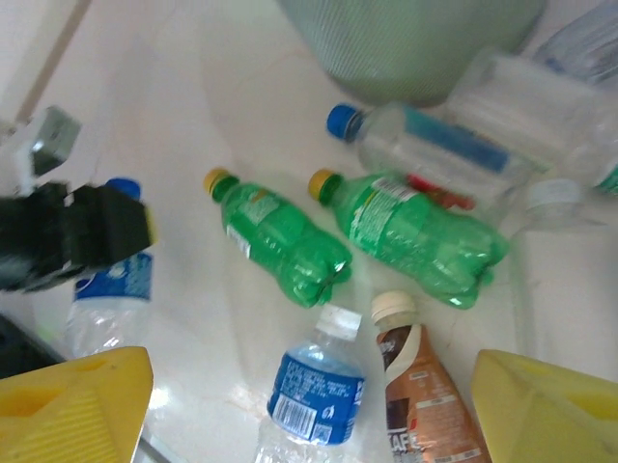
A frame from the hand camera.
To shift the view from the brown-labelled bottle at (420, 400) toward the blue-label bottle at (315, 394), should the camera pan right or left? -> left
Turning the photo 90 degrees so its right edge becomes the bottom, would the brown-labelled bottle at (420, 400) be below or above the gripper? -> below
